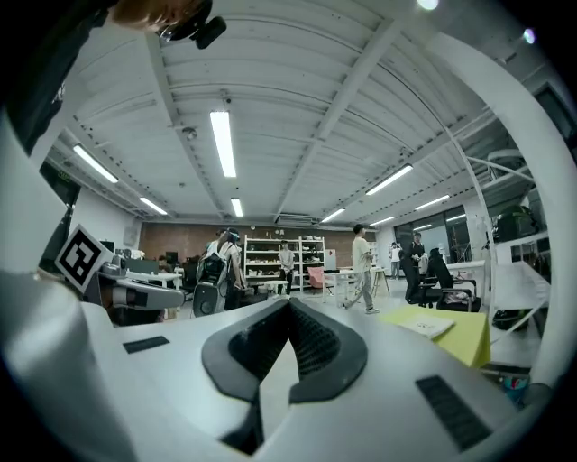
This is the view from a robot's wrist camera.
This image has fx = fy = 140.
Taking depth into account, the point at (207,228) and the point at (251,170) are 10 feet apart.
From where the picture was taken, the point at (197,143) is about 6 feet away.
The point at (260,128) lies at roughly 5 feet from the camera.
The estimated distance from the point at (401,309) to the point at (290,153) is 8 feet.
The actual distance between the point at (256,244) and the point at (197,143) is close to 11 feet.
Taking the point at (290,153) as the reference, the point at (207,228) is farther away by 8 feet.
